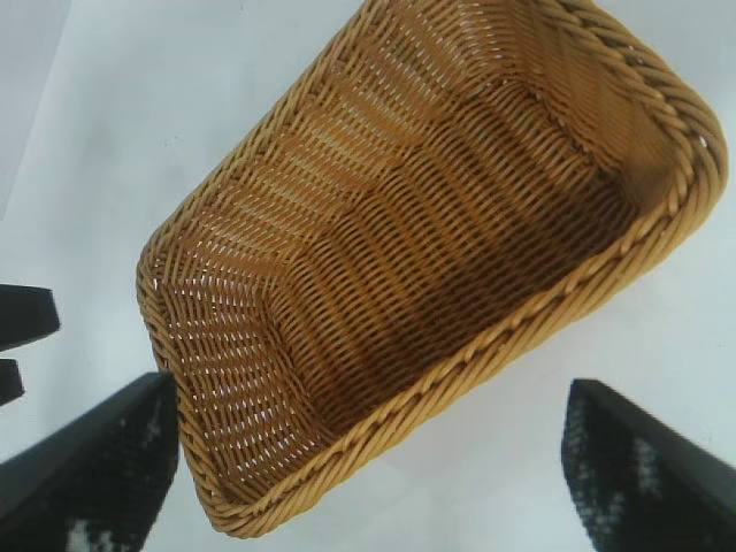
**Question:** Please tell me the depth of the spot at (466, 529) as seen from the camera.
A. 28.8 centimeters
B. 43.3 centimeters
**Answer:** A

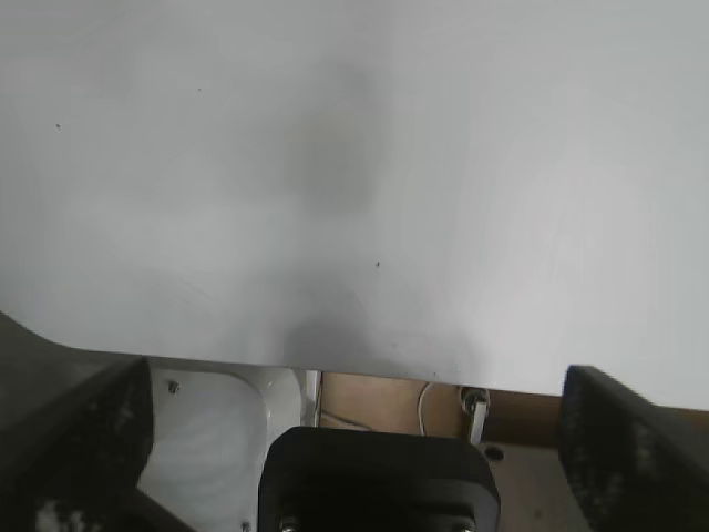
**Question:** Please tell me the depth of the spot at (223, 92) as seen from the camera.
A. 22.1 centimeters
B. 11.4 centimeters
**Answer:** A

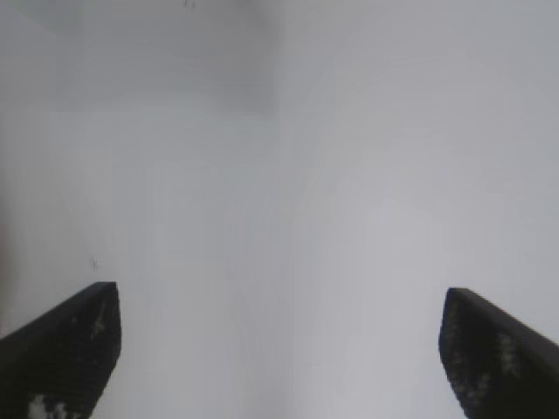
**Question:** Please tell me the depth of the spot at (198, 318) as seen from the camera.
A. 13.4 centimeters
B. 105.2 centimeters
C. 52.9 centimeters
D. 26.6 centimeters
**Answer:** D

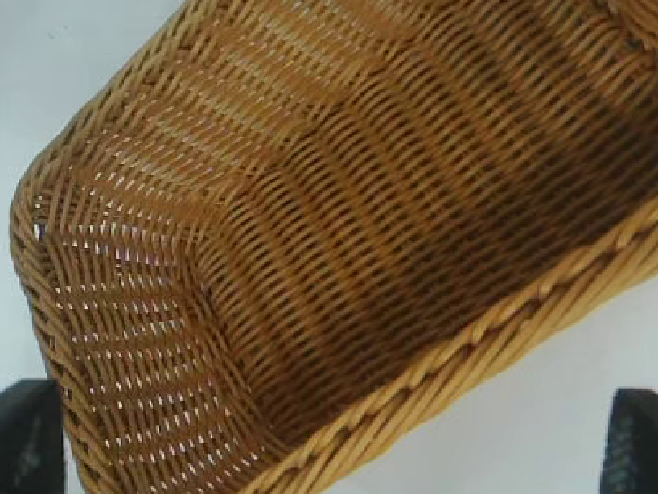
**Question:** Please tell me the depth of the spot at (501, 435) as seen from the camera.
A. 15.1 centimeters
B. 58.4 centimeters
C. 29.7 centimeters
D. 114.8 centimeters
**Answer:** C

